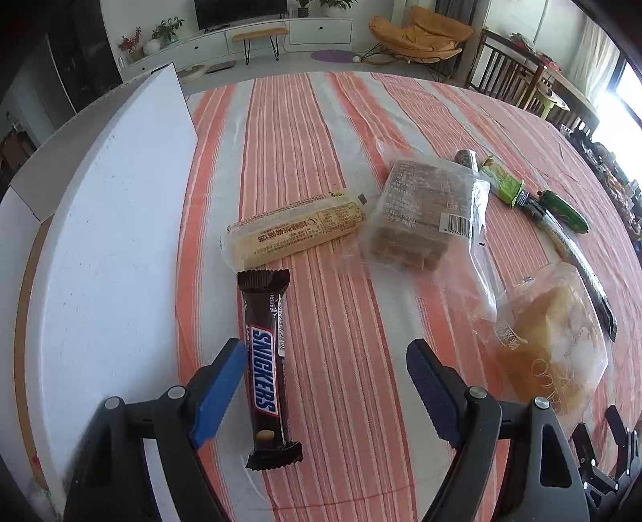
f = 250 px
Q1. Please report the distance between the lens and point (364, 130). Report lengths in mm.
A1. 230 millimetres, roughly.

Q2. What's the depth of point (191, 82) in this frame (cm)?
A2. It's about 139.9 centimetres away.

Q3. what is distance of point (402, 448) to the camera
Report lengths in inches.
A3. Roughly 4.6 inches.

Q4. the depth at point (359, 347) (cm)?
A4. Maybe 14.2 centimetres.

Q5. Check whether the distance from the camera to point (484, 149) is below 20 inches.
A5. yes

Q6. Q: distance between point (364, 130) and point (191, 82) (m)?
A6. ~2.243 metres

